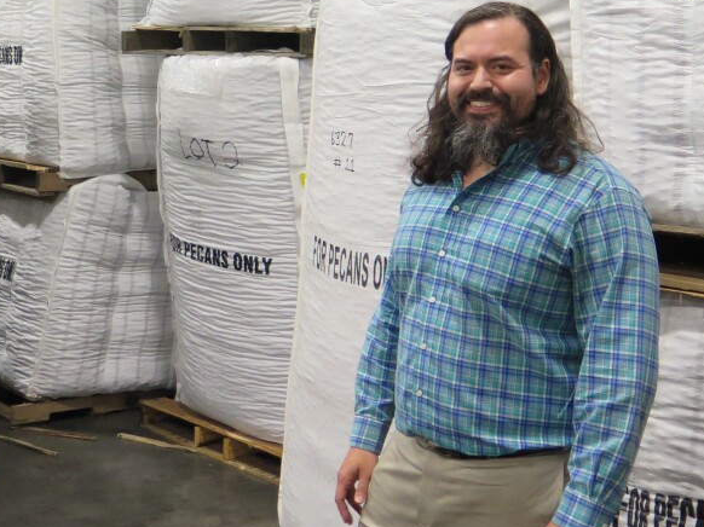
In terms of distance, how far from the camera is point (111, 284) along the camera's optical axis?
17.7 feet

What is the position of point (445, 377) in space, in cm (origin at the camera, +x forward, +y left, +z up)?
(207, -18, -22)

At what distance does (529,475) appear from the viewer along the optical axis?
2023mm

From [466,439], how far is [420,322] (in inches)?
9.7

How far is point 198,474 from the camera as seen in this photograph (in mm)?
4698

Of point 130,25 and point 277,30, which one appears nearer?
point 277,30

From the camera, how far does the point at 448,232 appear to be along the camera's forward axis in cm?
211

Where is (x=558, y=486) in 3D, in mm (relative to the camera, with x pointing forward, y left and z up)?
(2040, -382, -415)

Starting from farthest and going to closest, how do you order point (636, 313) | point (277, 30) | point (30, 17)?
1. point (30, 17)
2. point (277, 30)
3. point (636, 313)

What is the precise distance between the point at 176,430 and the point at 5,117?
6.19 feet

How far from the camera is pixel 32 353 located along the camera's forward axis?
5.39 meters

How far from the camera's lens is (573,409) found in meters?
1.97

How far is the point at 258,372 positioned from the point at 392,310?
2384mm

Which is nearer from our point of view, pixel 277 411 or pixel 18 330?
pixel 277 411

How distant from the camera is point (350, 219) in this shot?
3.26 meters

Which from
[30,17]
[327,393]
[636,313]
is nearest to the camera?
[636,313]

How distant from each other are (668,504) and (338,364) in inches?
46.1

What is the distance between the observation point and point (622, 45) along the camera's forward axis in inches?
98.2

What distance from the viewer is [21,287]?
18.0ft

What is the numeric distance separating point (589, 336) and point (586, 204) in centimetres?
24

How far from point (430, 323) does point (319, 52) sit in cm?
164

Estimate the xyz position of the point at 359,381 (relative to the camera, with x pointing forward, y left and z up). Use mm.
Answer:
(2373, -17, -259)

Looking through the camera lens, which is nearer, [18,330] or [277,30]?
[277,30]
